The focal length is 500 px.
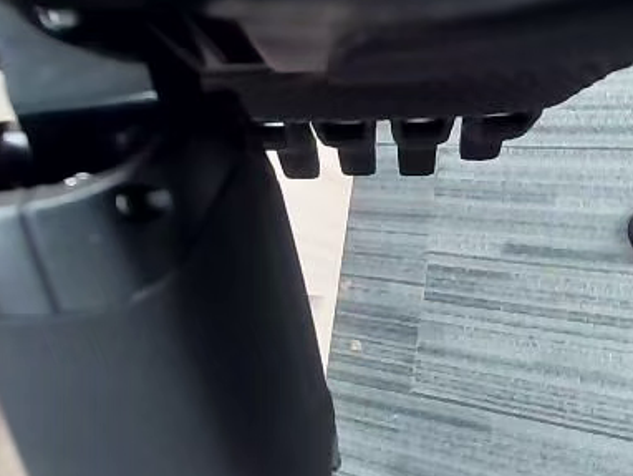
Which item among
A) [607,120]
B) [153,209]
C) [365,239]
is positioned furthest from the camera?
[365,239]

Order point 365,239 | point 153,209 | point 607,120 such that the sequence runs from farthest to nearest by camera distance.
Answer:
1. point 365,239
2. point 607,120
3. point 153,209

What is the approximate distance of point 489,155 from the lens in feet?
0.373

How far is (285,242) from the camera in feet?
0.253

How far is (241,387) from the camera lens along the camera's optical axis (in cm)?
6.5

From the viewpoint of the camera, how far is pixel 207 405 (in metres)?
0.062

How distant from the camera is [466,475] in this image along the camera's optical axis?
0.585m

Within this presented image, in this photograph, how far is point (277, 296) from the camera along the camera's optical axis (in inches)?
2.84

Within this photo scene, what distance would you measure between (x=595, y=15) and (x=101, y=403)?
0.068m

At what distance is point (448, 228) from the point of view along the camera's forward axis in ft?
2.063

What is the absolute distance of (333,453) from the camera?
10.1cm

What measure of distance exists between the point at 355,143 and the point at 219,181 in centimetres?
5.5

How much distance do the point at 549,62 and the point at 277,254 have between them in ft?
0.145

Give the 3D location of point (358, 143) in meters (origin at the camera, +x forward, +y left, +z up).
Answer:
(0.112, -0.010, 0.021)

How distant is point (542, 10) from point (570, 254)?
582mm

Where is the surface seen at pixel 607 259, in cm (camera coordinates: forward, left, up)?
(54.2, -33.3, -2.5)

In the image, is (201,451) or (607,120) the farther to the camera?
(607,120)

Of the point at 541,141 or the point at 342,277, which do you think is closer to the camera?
the point at 541,141

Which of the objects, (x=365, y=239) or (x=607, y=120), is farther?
(x=365, y=239)

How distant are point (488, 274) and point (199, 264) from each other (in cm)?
58.9

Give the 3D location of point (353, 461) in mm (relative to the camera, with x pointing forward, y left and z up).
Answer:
(649, -50, -293)

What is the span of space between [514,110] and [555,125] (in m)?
0.578

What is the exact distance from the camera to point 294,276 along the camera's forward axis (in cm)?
7.9
